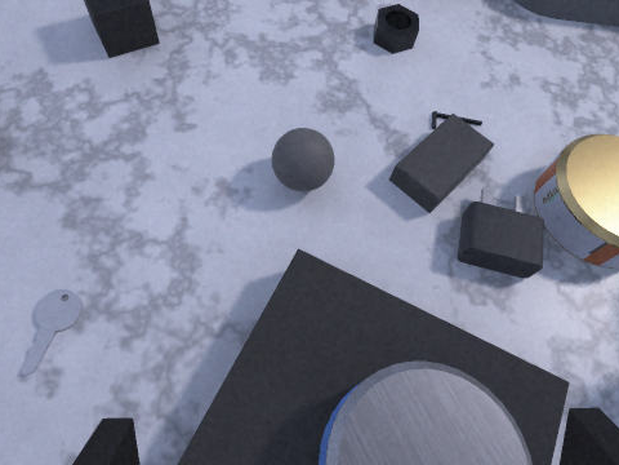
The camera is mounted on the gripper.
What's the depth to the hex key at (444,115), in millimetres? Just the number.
344
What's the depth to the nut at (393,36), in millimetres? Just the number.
358
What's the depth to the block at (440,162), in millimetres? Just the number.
306
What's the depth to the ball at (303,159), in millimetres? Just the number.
276
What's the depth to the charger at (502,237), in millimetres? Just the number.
283
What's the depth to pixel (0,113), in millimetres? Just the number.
314
